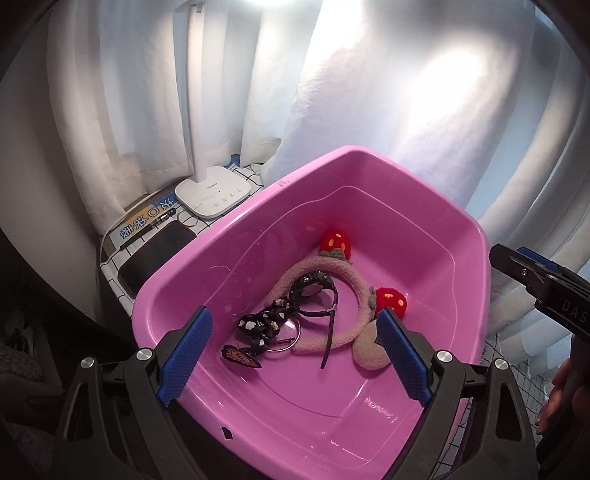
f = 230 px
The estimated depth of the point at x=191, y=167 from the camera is 425 millimetres.
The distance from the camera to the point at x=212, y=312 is 207 millimetres.
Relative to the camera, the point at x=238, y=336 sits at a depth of 281 millimetres.
